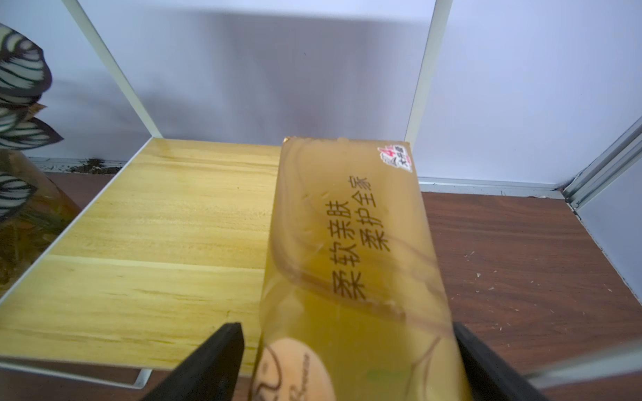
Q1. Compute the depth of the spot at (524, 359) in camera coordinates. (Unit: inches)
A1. 10.7 inches

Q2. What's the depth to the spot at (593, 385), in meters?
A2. 0.251 meters

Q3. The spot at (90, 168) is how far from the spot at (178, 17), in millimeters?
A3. 375 millimeters

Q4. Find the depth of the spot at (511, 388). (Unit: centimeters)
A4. 5.9 centimeters

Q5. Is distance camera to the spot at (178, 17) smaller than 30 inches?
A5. yes

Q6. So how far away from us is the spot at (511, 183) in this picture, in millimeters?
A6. 461 millimeters

